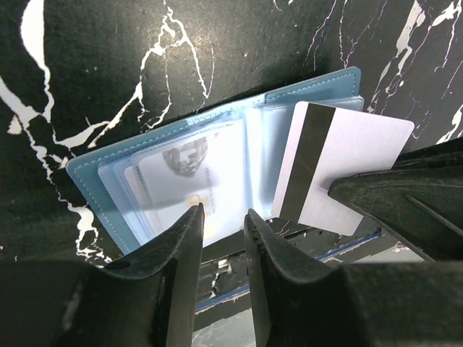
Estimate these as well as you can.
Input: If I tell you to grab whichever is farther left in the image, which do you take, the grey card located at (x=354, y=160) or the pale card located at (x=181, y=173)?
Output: the pale card
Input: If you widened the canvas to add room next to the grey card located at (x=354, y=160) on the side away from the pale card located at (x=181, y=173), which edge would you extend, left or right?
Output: right
